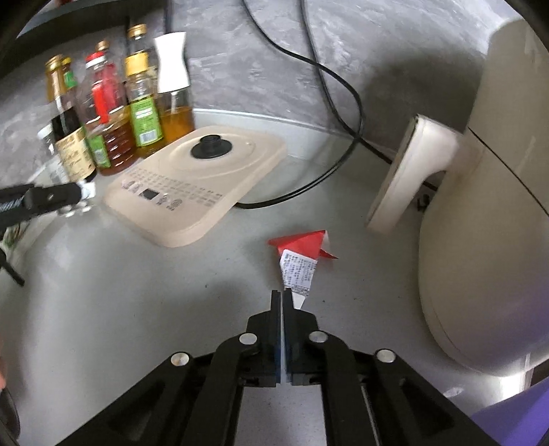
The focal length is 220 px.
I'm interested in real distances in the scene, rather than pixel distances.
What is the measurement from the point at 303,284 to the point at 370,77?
0.252 meters

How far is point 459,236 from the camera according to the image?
11.0 cm

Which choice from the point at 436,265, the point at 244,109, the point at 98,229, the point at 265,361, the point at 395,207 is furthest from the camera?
the point at 244,109

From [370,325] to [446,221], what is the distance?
10.1 cm

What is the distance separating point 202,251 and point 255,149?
0.153 metres

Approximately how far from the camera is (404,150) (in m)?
0.128

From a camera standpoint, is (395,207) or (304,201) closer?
(395,207)

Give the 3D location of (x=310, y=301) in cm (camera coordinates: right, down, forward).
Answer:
(2.7, 5.9, 15.8)

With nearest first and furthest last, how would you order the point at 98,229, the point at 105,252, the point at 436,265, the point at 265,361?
the point at 265,361, the point at 436,265, the point at 105,252, the point at 98,229

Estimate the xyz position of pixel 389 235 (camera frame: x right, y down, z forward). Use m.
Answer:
(0.121, 0.011, 0.211)

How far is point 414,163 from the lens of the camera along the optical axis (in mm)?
127

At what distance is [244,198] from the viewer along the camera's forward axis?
0.241m

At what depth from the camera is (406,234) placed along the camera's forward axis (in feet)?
0.698

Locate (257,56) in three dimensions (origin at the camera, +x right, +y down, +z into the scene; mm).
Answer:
(-26, -242, 252)

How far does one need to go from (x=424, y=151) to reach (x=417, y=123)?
19 millimetres

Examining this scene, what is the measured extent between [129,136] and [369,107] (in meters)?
0.362

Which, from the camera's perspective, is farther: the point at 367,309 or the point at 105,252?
the point at 105,252

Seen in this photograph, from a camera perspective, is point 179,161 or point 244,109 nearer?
point 179,161

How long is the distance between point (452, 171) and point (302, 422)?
0.643 ft

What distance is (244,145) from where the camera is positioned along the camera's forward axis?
28.4 cm

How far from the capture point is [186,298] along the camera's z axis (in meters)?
0.155

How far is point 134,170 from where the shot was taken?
9.57 inches

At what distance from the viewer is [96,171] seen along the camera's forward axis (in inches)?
11.70
